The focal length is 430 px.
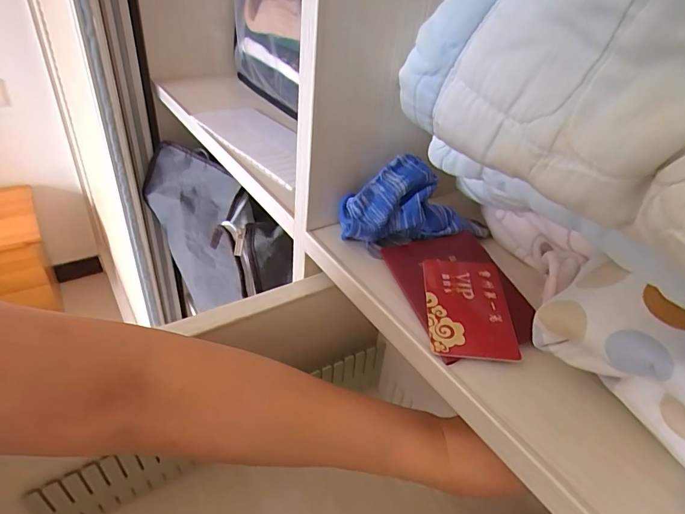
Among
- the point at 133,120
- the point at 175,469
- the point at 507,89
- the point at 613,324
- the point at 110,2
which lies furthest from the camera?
the point at 133,120

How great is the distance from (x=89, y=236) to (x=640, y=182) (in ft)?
5.705

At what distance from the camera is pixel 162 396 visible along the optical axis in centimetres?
24.7

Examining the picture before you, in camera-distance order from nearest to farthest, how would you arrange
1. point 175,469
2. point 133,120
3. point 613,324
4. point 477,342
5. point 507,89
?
point 507,89 < point 613,324 < point 477,342 < point 175,469 < point 133,120

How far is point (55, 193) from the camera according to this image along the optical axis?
1.472 metres

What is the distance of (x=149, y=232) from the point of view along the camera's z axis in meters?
0.767

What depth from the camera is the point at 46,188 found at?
57.46 inches

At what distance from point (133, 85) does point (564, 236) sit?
25.24 inches

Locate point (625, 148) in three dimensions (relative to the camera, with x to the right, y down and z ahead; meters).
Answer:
(0.095, -0.036, 0.145)

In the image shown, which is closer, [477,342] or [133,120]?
[477,342]

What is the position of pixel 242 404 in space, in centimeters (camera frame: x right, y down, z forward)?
(-6.1, 8.9, 26.2)

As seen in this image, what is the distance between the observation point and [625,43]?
14.7 centimetres

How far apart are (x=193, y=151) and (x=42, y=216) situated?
111.3 centimetres

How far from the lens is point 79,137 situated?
1.342m

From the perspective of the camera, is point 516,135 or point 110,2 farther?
point 110,2

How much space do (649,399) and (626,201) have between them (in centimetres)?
11.1

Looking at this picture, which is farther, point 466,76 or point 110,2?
point 110,2

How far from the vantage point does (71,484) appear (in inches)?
12.56

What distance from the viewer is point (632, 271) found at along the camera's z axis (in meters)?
0.214

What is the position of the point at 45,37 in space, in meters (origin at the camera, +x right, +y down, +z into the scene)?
(-0.779, -0.576, 1.134)

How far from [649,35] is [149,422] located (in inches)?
11.31

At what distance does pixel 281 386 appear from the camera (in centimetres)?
27.0

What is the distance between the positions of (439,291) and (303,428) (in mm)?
128
